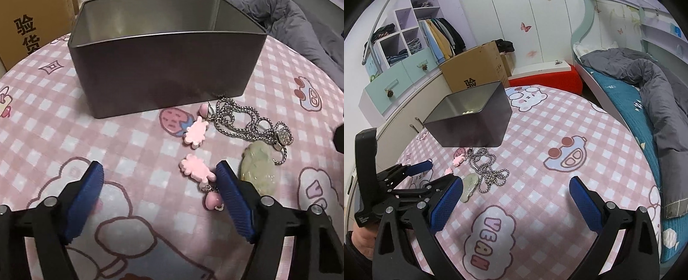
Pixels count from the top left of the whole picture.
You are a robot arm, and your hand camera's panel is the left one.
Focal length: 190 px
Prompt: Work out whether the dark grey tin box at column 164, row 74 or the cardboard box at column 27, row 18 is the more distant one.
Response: cardboard box

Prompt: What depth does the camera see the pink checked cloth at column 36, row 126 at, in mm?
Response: 131

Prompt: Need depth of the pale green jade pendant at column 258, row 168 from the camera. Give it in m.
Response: 0.124

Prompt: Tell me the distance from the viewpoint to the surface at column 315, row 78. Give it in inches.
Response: 8.2

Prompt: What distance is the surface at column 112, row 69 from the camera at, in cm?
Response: 10.6

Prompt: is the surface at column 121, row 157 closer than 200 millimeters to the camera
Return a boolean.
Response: true

